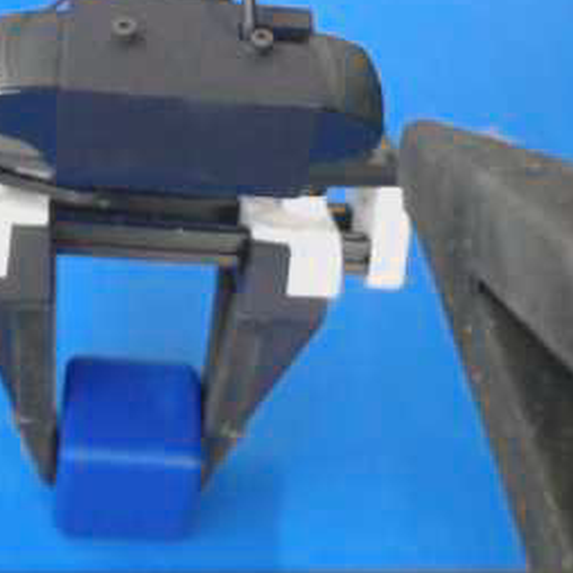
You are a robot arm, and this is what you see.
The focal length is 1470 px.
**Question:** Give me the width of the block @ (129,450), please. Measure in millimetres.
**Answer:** 42

